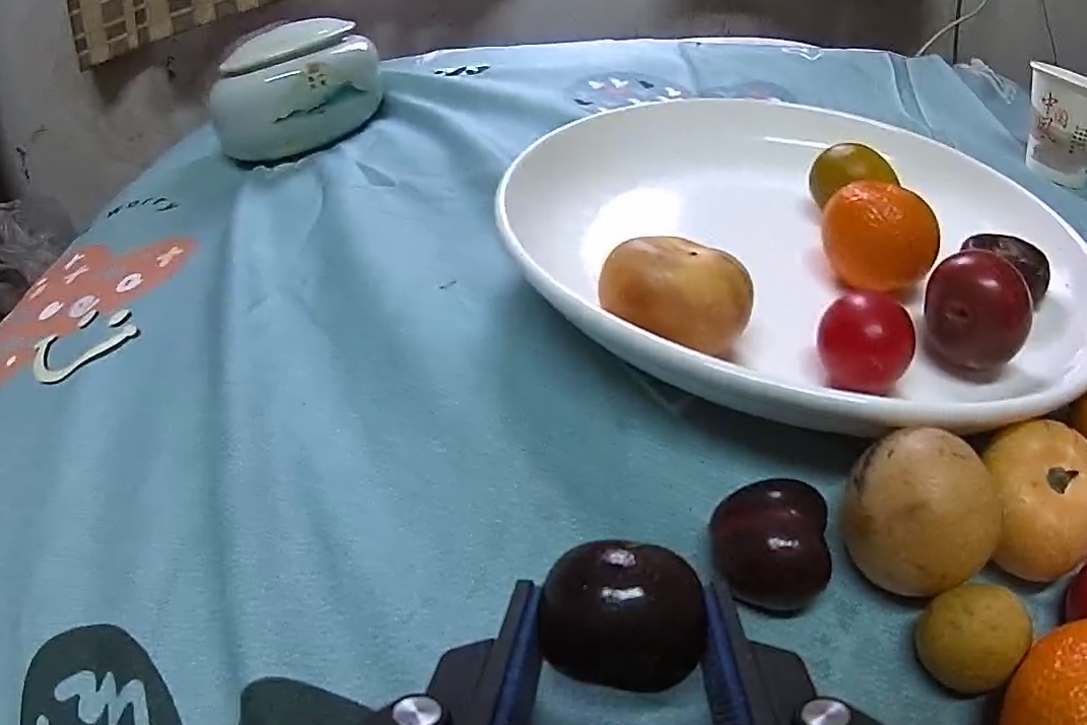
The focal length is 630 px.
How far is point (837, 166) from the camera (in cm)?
24.2
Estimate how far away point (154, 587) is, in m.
0.138
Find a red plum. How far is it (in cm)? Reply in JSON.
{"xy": [976, 309], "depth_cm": 17.0}
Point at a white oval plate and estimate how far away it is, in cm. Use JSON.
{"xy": [619, 200], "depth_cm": 27.1}
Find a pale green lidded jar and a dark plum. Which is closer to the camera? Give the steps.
Pale green lidded jar: at (296, 88), depth ≈ 33.3 cm
Dark plum: at (621, 616), depth ≈ 10.6 cm
Depths: 10.6 < 33.3
Closer to the camera: dark plum
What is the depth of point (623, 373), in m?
0.200
